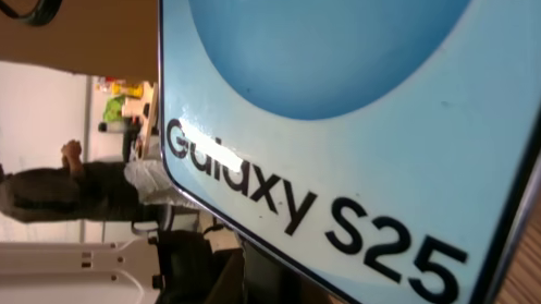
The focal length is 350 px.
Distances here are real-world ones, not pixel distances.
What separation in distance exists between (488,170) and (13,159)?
9.217 ft

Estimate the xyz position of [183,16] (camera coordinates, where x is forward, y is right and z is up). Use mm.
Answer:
(66, -16, 26)

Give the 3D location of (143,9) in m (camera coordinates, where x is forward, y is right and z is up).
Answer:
(0.726, -0.266, 0.299)

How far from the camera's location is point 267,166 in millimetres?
61

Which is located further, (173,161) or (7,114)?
(7,114)

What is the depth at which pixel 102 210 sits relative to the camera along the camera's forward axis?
1.74 m

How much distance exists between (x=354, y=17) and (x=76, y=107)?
8.433 ft

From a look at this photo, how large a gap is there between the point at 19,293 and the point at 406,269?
344mm

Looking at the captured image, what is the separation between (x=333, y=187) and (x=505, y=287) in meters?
0.23

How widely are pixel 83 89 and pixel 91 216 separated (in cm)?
93.6

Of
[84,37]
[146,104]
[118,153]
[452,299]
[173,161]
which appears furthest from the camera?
[118,153]

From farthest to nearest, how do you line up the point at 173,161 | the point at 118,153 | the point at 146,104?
the point at 118,153
the point at 146,104
the point at 173,161

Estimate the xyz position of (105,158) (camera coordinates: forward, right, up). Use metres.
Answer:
(2.432, -1.138, -0.043)

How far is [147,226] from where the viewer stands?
2.24 meters

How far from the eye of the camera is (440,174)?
42 millimetres

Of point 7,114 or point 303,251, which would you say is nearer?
point 303,251

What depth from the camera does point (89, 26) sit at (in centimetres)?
71.2

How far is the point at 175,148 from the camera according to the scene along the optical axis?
0.08 m

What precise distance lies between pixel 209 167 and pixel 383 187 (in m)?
0.04

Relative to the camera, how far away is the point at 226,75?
0.06 metres

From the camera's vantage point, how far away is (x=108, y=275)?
1.073 feet

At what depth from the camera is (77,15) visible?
0.69 meters

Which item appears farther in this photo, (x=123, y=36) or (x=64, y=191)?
(x=64, y=191)
